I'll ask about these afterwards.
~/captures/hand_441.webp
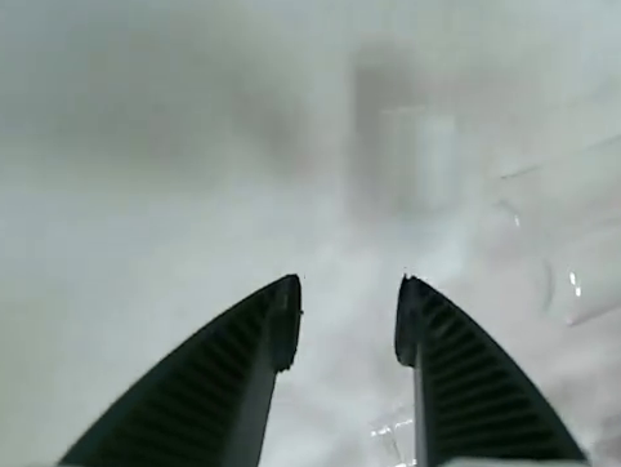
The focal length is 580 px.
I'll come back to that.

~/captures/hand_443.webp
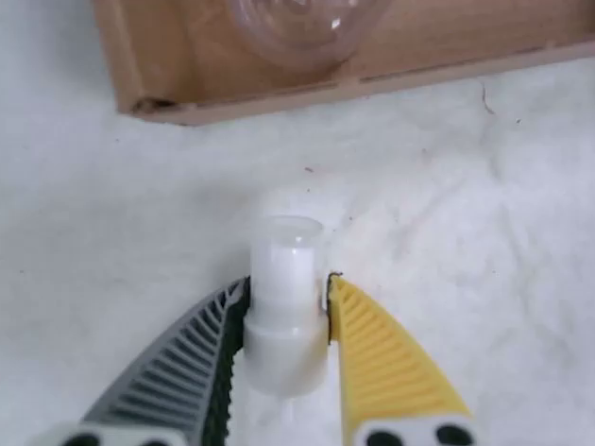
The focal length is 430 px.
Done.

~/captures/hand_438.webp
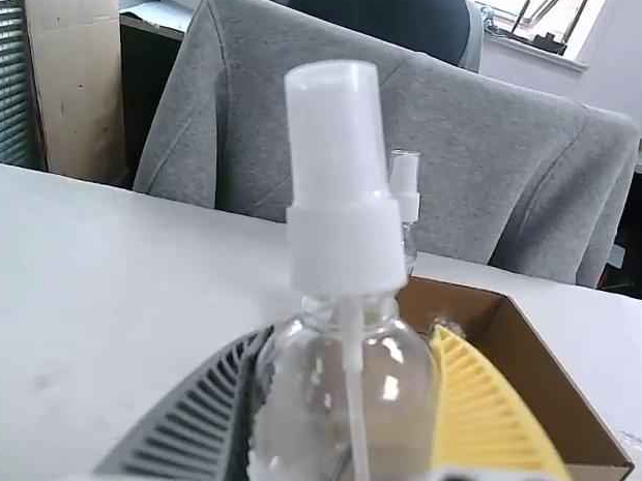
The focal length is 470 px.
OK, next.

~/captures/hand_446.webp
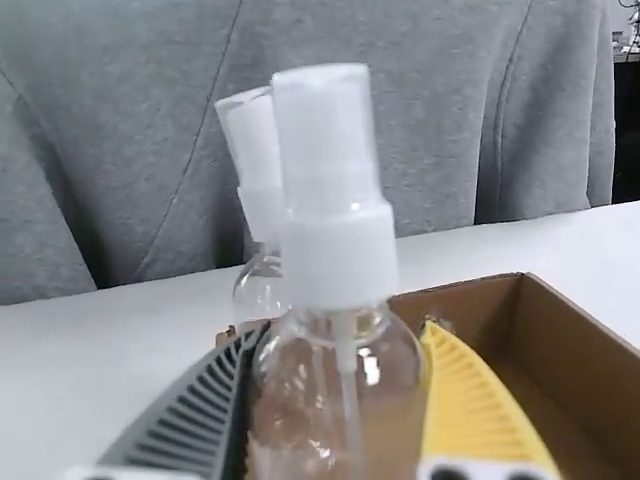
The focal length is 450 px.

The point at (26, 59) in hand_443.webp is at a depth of 13.0cm.
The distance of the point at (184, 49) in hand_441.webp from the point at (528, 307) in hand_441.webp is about 12.2cm.
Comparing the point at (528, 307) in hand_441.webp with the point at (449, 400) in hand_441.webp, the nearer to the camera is the point at (449, 400) in hand_441.webp.
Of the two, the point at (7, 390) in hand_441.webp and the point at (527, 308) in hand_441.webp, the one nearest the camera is the point at (7, 390) in hand_441.webp.
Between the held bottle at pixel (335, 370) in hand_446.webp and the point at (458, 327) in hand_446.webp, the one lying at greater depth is the point at (458, 327) in hand_446.webp.
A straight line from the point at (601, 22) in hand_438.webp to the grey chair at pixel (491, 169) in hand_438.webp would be 274.5cm long.
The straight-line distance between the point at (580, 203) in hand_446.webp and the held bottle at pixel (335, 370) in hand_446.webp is 48.7cm.
